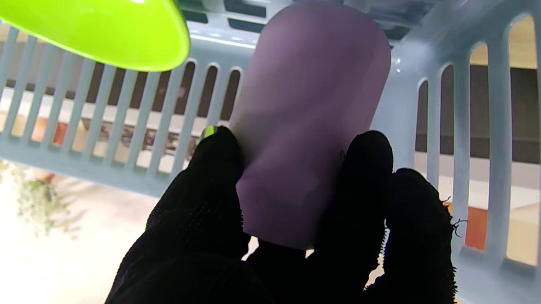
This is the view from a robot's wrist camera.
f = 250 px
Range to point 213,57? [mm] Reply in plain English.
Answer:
Seen from the camera, point 213,57 lies at a depth of 219 mm.
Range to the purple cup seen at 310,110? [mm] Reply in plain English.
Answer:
Seen from the camera, the purple cup seen at 310,110 lies at a depth of 106 mm.
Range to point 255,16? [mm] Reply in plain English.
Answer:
Seen from the camera, point 255,16 lies at a depth of 189 mm.
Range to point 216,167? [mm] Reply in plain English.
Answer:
Seen from the camera, point 216,167 lies at a depth of 90 mm.
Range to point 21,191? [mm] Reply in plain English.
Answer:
Seen from the camera, point 21,191 lies at a depth of 512 mm.
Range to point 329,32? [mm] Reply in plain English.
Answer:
Seen from the camera, point 329,32 lies at a depth of 107 mm.
